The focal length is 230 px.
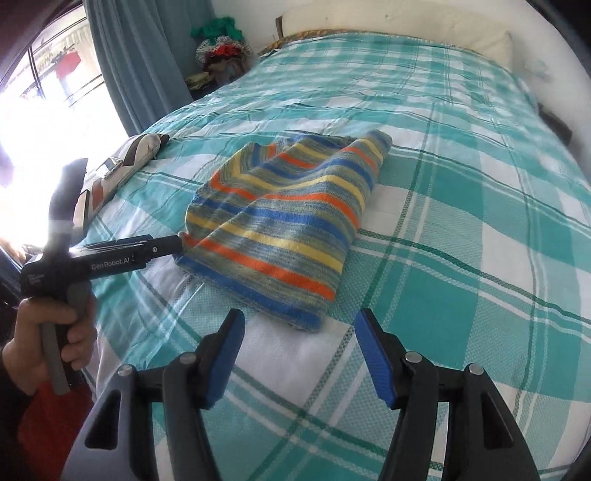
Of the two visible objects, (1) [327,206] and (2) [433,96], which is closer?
(1) [327,206]

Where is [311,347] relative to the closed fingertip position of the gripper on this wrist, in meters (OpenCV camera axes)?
(0.009, 0.032, 0.028)

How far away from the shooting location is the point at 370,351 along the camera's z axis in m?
0.09

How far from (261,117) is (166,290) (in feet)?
1.51

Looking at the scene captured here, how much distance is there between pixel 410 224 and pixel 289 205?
123 mm

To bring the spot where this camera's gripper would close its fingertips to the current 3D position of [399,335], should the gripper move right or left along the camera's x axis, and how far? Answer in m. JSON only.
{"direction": "right", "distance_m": 0.075}

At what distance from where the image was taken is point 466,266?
168 mm

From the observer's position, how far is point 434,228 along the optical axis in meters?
0.20

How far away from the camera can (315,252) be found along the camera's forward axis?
18.2 centimetres

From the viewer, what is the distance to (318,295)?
6.72 inches

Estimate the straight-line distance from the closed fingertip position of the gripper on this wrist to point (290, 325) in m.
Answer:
0.05

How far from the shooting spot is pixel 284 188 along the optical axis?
0.25 m

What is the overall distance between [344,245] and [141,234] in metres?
0.31

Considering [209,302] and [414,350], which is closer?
[414,350]

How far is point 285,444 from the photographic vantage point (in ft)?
0.38

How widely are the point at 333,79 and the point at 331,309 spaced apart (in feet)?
2.94

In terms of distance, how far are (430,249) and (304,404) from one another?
0.554ft

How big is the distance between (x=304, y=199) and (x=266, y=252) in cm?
6.0

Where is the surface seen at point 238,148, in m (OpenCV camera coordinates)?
(-0.113, -0.198, 0.382)

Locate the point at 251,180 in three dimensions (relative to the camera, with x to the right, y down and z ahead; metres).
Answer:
(-0.057, -0.090, 0.263)

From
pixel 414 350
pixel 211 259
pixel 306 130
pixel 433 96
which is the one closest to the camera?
pixel 414 350

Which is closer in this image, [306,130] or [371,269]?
[371,269]

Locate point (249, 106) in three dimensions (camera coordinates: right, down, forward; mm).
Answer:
(-154, -458, 589)

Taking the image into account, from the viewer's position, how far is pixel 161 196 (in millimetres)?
351

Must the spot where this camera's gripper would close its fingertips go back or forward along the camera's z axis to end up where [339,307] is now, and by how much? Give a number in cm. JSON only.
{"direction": "forward", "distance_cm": 4.4}

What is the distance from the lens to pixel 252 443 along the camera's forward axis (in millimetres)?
119

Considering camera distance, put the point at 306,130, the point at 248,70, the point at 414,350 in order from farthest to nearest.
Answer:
the point at 248,70 → the point at 306,130 → the point at 414,350
